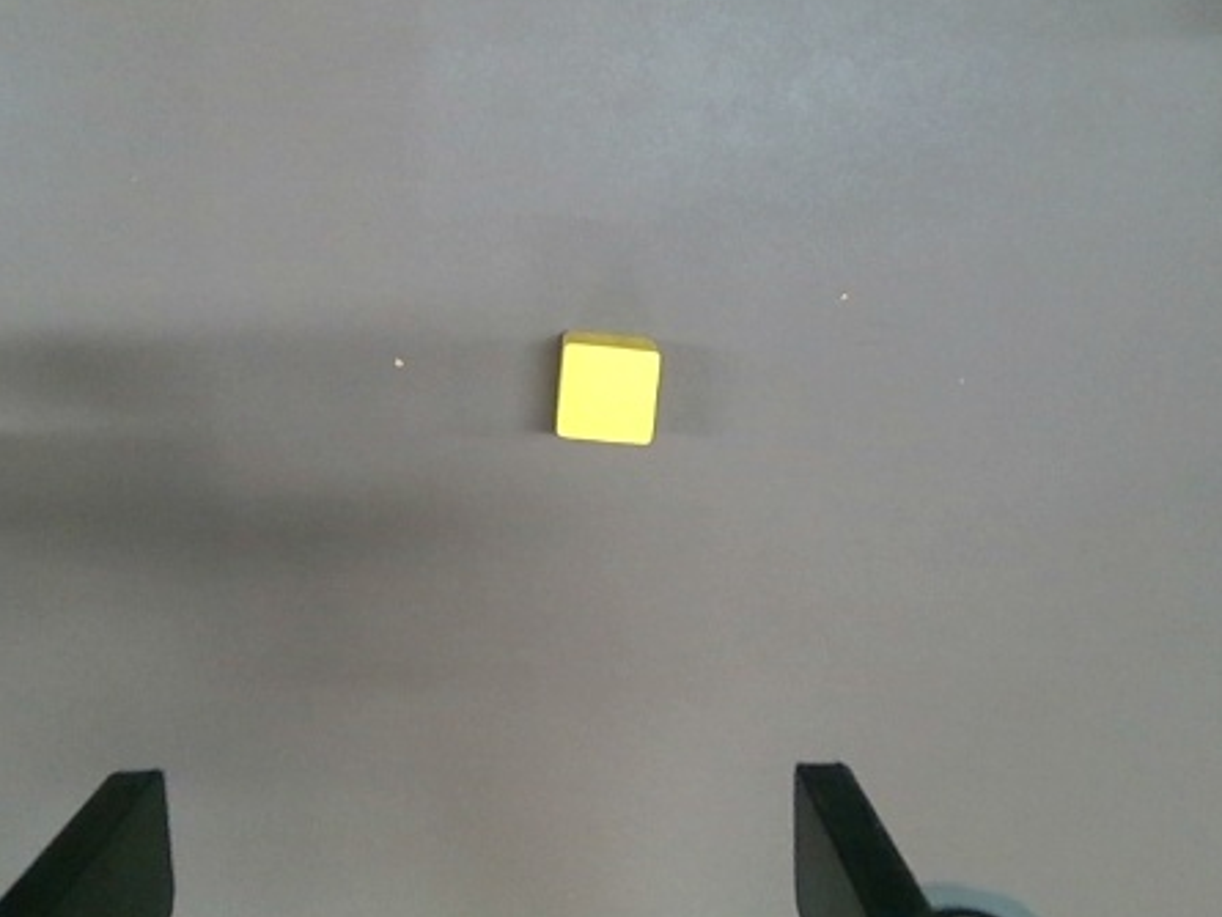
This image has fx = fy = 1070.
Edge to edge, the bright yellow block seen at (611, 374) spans 2 in.
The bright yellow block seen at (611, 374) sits 21 in from the camera.
